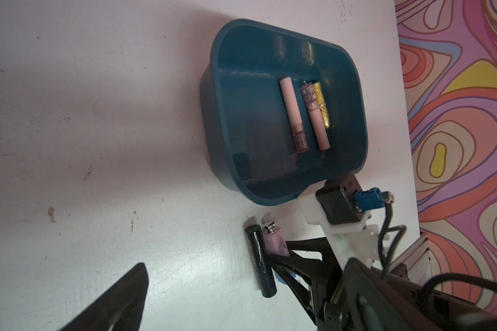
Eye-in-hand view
distance from fingertips to the pink-to-blue lipstick at (275, 243): 15.4 cm
the black lipstick tube at (260, 264) lateral position vs fingertips: Right: 2.6 cm
TCP to the black lipstick tube at (260, 264) along tool axis: 9.3 cm
